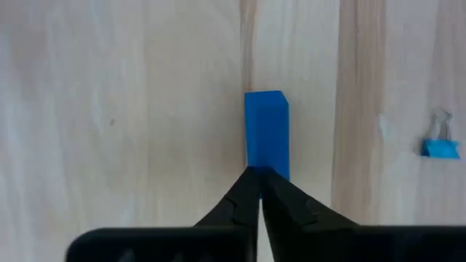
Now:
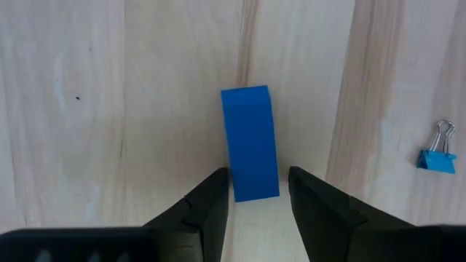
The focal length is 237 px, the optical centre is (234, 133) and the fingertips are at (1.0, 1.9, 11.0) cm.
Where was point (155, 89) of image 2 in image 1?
[172, 106]
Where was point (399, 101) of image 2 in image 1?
[394, 97]
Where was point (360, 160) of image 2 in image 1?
[363, 153]
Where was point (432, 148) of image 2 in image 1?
[433, 137]
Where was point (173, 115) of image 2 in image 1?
[190, 126]
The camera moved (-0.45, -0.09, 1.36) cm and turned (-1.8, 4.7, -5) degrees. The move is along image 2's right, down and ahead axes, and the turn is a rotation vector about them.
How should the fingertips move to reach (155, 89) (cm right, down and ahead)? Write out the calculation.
Same point in image 1: (172, 106)
Lens distortion: small
With the camera's turn undone = (172, 106) rotated by (1.8, -4.7, 5) degrees = (153, 91)
Shift in x = 153 − 155 = -2 px, too small to triangulate
Depth by eye ≈ 9.5 cm
Right of the camera = (x − centre x) × depth / focal length = (155 − 234) × 9.5 / 237 = -3.2 cm
Down from the camera = (y − centre y) × depth / focal length = (89 − 133) × 9.5 / 237 = -1.8 cm
From the fingertips = (right, down, depth) − fingertips = (-3.2, -1.8, 9.5) − (1.0, 1.9, 11.0) = (-4.2, -3.7, -1.5) cm
Between the fingers? no
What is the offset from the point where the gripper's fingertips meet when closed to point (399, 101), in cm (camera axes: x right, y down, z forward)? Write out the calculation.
Same point in image 1: (394, 97)
Lens distortion: small
With the camera's turn undone = (394, 97) rotated by (1.8, -4.7, 5) degrees = (370, 104)
Shift in x = 370 − 399 = -29 px
Pixels from centre = 370 − 234 = 136 px
Depth = (focal length × move right − pixels from centre × move ahead) / shift = (237 × (-0.45) − 136 × 1.36) / (-29) = (-106.65 − 184.96) / (-29) = -291.61 / (-29) = 10.1 cm
Right of the camera = (x − centre x) × depth / focal length = (399 − 234) × 10.1 / 237 = 7.0 cm
Down from the camera = (y − centre y) × depth / focal length = (101 − 133) × 10.1 / 237 = -1.4 cm
From the fingertips = (right, down, depth) − fingertips = (7.0, -1.4, 10.1) − (1.0, 1.9, 11.0) = (6.0, -3.3, -0.9) cm
Between the fingers? no
